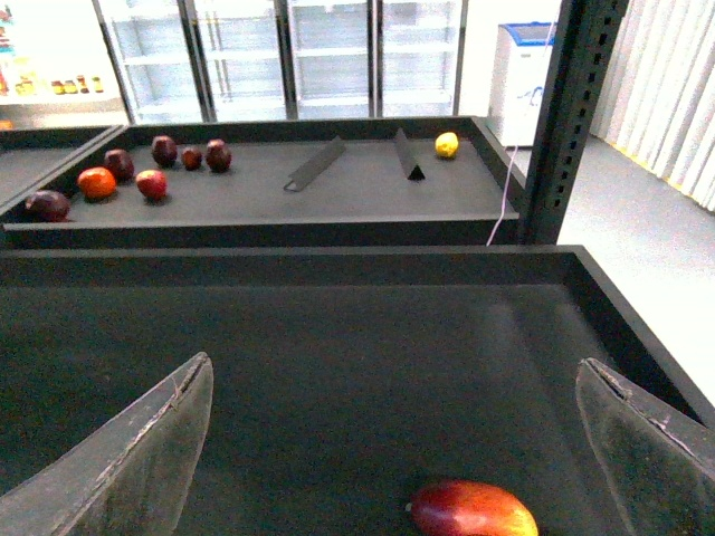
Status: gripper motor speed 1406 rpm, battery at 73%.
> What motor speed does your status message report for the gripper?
1406 rpm
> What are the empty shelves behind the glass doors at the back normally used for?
Storing or displaying goods
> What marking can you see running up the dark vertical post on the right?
It has a row of evenly spaced holes or slots along its length.
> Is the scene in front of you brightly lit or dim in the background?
Brightly lit
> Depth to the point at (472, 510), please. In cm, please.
44.3 cm
